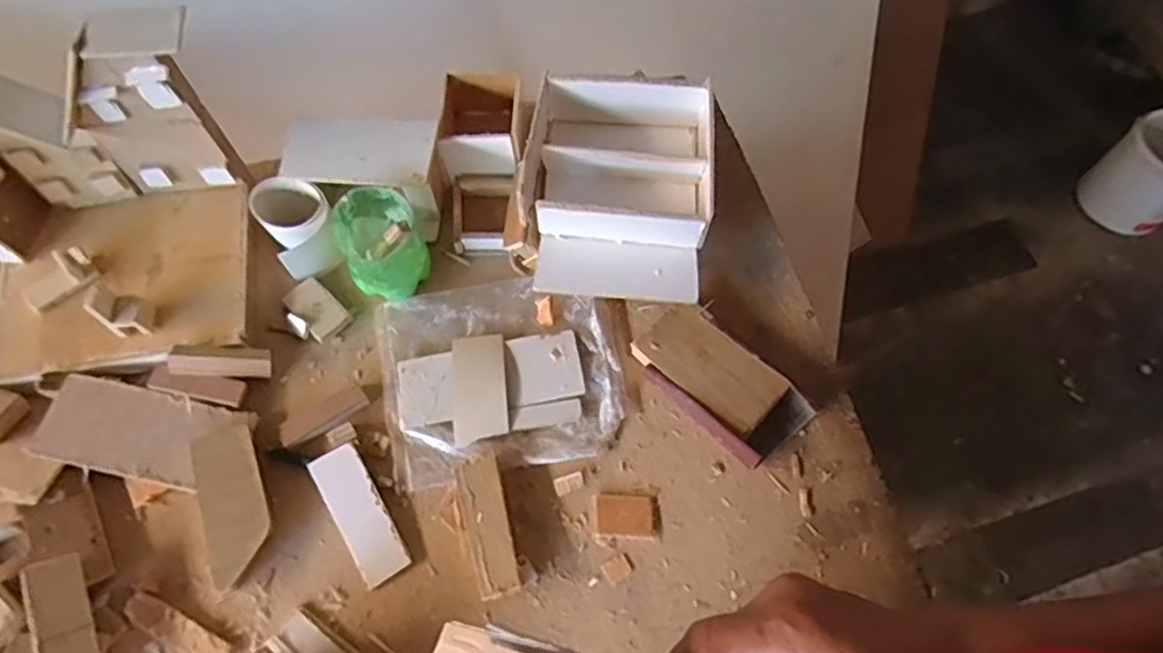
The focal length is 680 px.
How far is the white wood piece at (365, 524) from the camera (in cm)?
45.2
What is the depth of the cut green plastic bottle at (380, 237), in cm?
49.8
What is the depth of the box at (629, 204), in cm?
52.2
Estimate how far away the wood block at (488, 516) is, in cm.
45.0
